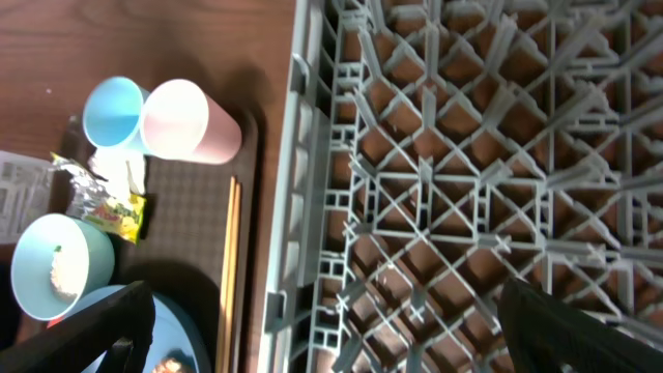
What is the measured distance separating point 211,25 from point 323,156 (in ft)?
0.814

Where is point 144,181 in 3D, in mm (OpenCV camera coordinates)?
(-231, -4, 420)

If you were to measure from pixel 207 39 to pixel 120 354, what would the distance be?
431 millimetres

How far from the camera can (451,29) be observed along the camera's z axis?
335mm

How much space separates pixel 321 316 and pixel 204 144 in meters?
0.201

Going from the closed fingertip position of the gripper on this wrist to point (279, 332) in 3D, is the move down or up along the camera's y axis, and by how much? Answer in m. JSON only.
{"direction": "down", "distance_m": 0.081}

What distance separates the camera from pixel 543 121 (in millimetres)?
299

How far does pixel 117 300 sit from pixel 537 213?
0.310 metres

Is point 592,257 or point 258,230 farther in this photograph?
point 258,230

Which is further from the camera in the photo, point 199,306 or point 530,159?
point 199,306

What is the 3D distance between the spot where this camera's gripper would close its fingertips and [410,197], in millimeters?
240

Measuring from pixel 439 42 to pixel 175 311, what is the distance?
1.252 ft

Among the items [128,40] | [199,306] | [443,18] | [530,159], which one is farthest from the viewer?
[128,40]

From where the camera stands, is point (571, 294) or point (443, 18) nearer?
point (571, 294)

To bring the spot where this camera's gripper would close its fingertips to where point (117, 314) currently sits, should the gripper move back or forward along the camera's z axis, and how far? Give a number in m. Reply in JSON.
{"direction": "back", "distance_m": 0.021}

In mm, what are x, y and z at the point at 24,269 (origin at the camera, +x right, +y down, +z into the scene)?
(-370, 104, 406)

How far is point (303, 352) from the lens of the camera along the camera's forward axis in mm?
321

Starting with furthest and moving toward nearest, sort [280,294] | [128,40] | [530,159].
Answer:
[128,40]
[530,159]
[280,294]

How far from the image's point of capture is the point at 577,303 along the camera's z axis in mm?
275

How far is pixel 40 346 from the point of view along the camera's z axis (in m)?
0.060

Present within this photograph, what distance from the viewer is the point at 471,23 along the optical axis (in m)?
0.329

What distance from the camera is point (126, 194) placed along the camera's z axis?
1.345 ft

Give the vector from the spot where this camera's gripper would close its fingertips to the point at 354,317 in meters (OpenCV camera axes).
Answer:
(0.026, 0.095, 0.233)

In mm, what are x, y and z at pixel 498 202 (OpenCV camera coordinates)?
(153, 16, 300)

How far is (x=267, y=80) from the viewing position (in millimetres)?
395

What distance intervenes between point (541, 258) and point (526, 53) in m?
0.187

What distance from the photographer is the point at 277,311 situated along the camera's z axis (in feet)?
0.866
